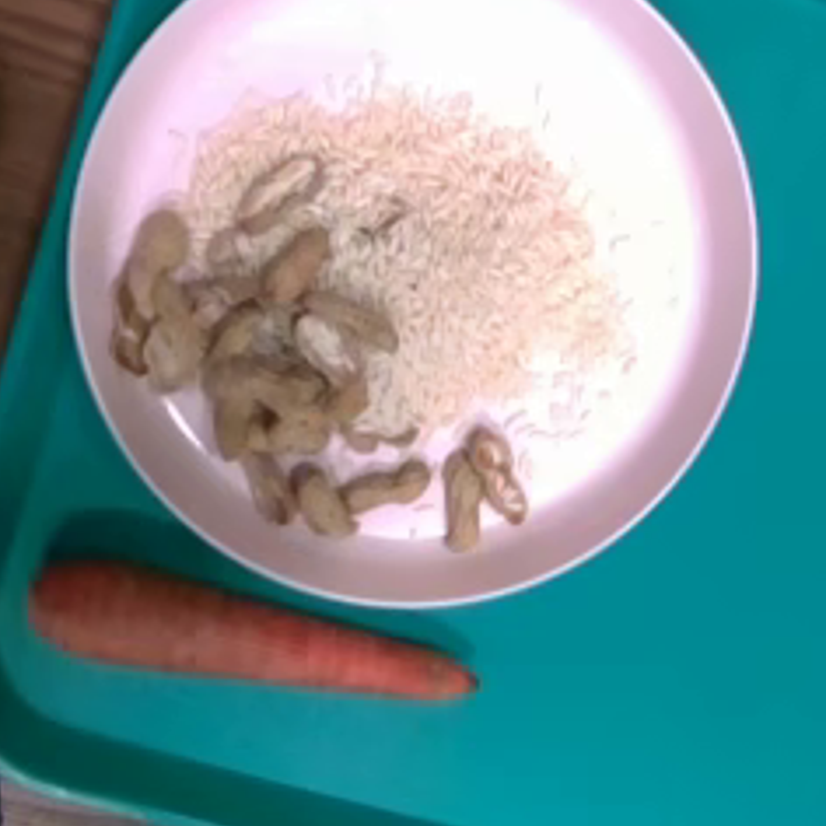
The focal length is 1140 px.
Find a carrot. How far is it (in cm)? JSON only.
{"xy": [120, 614], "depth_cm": 30.5}
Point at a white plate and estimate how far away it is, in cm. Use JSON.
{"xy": [446, 5], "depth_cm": 30.8}
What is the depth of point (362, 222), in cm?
30.7
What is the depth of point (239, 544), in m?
0.314
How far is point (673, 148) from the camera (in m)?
0.318
